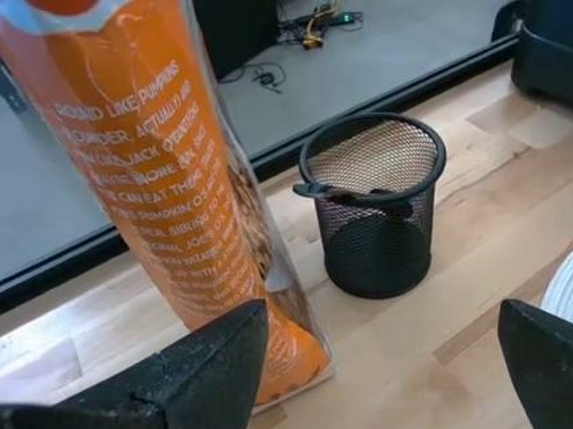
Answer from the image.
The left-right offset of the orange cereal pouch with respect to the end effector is 5.8cm to the left.
